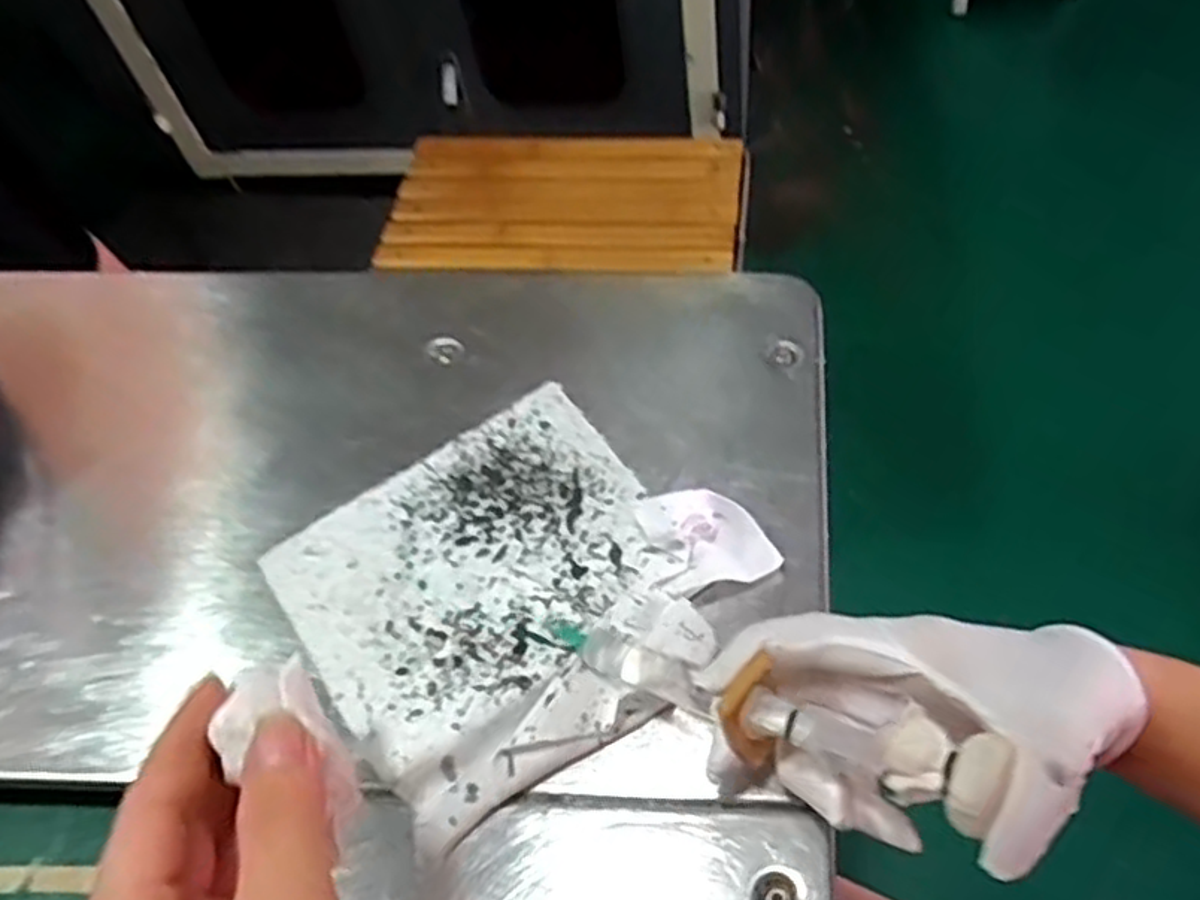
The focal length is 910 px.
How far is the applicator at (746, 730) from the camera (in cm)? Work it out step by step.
Edge pixels: (537, 634), (1003, 802)
Actual size ≈ 17.8 cm
Size in the image = √((1003 − 537)² + (802 − 634)²) = 495 px
Distance = focal length × actual size ÷ size in the image = 910 × 17.8 ÷ 495 = 32.7 cm
